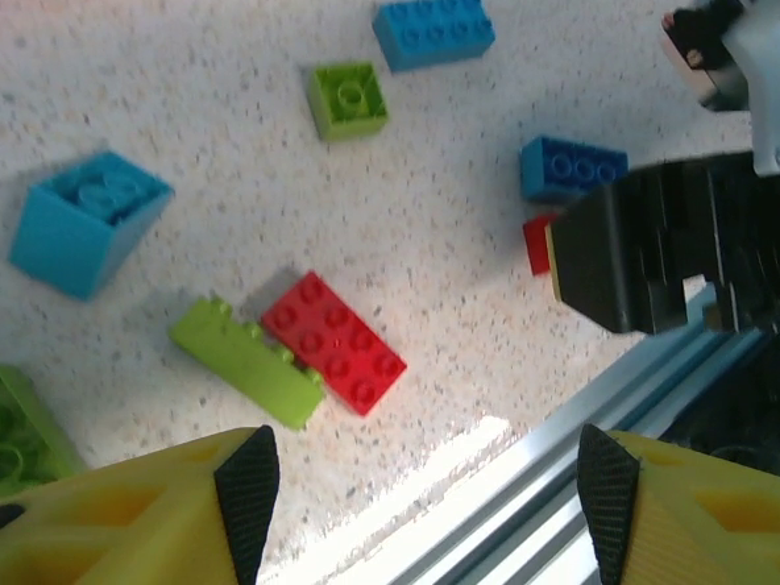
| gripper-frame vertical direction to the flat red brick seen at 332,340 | Down |
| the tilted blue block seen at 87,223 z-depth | 7.2 in |
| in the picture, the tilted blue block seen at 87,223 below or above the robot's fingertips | Above |
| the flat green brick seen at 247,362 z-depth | 7.9 in |
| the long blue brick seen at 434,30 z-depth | 11.1 in |
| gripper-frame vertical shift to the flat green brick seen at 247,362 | Down by 2.0 in |
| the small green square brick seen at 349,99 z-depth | 10.1 in |
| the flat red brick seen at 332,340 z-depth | 8.9 in |
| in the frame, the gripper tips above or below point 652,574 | Above |
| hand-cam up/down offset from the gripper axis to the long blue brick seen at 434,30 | Up by 2.4 in |
